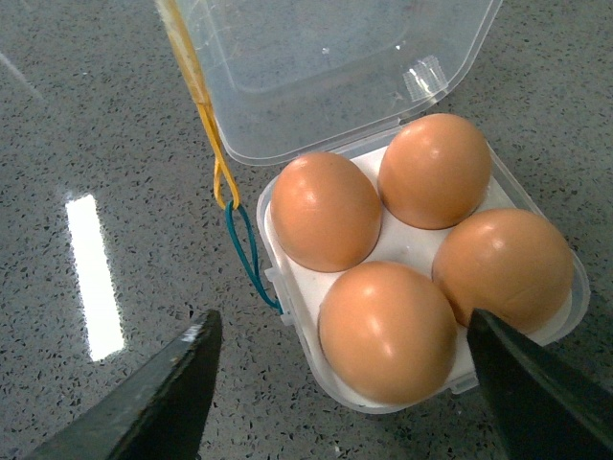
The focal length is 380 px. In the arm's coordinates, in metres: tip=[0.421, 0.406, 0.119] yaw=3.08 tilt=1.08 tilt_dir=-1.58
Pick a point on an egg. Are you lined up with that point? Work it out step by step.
Egg: at (435, 172)
Where the gripper would land, going straight down: (338, 337)
Offset right in the picture ≈ 0.037 m
Offset up in the picture ≈ 0.057 m
Picture right, in the arm's axes = (cos(yaw), sin(yaw)) = (cos(3.08), sin(3.08)) = (-0.998, 0.062)
Picture up, in the arm's axes = (-sin(yaw), cos(yaw)) = (-0.062, -0.998)
Move = offset right · picture right + offset up · picture up = 0.037 · (-0.998, 0.062) + 0.057 · (-0.062, -0.998) = (-0.040, -0.055) m
New position = tip + move = (0.421, 0.406) + (-0.040, -0.055) = (0.381, 0.351) m
Distance to move = √((-0.040)² + (-0.055)²) = 0.068 m
Lined up (within 0.02 m)? 0.068 ≥ 0.02, so no
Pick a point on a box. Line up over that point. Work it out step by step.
Box: at (348, 103)
Where the gripper would land, going straight down: (338, 337)
Offset right in the picture ≈ 0.009 m
Offset up in the picture ≈ 0.114 m
Picture right, in the arm's axes = (cos(yaw), sin(yaw)) = (cos(3.08), sin(3.08)) = (-0.998, 0.062)
Picture up, in the arm's axes = (-sin(yaw), cos(yaw)) = (-0.062, -0.998)
Move = offset right · picture right + offset up · picture up = 0.009 · (-0.998, 0.062) + 0.114 · (-0.062, -0.998) = (-0.016, -0.113) m
New position = tip + move = (0.421, 0.406) + (-0.016, -0.113) = (0.405, 0.293) m
Distance to move = √((-0.016)² + (-0.113)²) = 0.114 m
Lined up before moving (within 0.02 m)? 0.114 ≥ 0.02, so no
